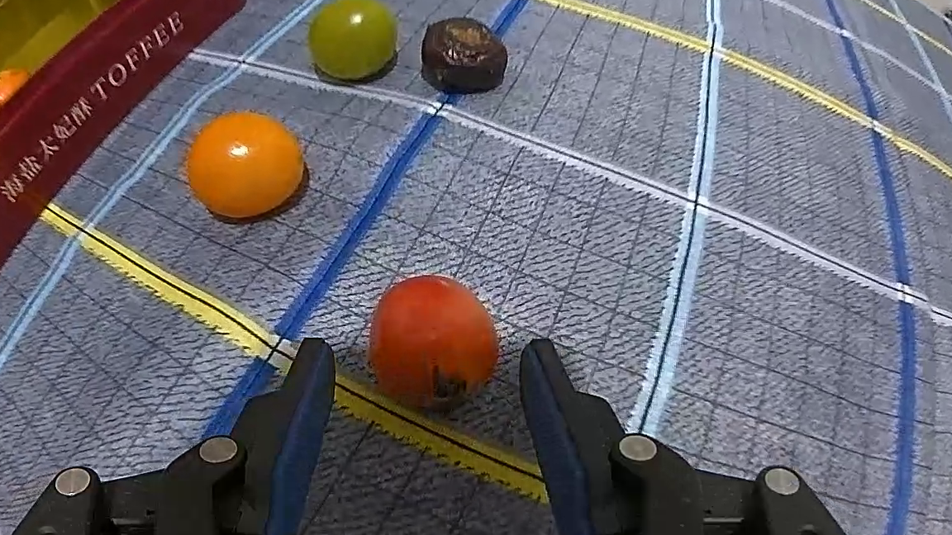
Distance, the small round red tomato-like fruit at (434, 340) to the round green fruit at (353, 37)? The direct distance between the small round red tomato-like fruit at (434, 340) and the round green fruit at (353, 37) works out to 5.1 inches.
Can I get the width of the small round red tomato-like fruit at (434, 340)? The small round red tomato-like fruit at (434, 340) measures 1.2 inches across.
For my lab report, what is the width of the wrinkled dark brown fruit at (464, 55)? The physical width of the wrinkled dark brown fruit at (464, 55) comes out to 1.4 inches.
I'd like to know the distance between the glossy round orange fruit at (245, 165) and the bench at (760, 157). The bench at (760, 157) lies at a distance from the glossy round orange fruit at (245, 165) of about 7.8 inches.
I'm trying to figure out if the small round red tomato-like fruit at (434, 340) or the bench at (760, 157) is closer to the camera. Which? Depth-wise, of the small round red tomato-like fruit at (434, 340) and the bench at (760, 157), the nearer is the small round red tomato-like fruit.
